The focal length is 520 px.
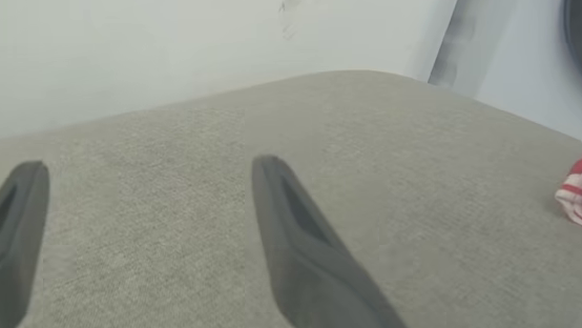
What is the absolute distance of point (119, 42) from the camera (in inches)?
20.33

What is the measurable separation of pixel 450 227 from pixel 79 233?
18.4cm

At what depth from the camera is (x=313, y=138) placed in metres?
0.351

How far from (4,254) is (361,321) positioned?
52 millimetres

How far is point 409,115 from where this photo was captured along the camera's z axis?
43.2 centimetres

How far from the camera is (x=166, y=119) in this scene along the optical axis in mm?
340

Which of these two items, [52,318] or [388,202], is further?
[388,202]

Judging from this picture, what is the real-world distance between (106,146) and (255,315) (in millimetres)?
150

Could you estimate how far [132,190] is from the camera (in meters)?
0.253

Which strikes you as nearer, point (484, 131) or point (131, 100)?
point (484, 131)

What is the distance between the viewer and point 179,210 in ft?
0.799

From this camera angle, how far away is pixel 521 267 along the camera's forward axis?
0.270m

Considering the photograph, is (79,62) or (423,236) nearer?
(423,236)

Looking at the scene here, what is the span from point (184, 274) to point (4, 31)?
337mm

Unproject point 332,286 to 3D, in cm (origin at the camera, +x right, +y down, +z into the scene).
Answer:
(0.5, 1.7, 7.7)

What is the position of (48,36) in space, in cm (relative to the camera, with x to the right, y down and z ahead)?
(-22.6, -12.1, 44.9)

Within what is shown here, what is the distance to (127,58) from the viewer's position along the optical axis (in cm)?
53.4

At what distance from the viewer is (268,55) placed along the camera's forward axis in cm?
70.3

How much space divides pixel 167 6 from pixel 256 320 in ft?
1.420

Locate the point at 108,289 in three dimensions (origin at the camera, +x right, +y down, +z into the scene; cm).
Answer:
(-6.8, 4.8, 18.8)

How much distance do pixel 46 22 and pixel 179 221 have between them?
312mm

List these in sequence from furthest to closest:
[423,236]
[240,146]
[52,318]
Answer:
1. [240,146]
2. [423,236]
3. [52,318]

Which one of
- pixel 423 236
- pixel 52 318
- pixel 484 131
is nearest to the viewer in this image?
pixel 52 318
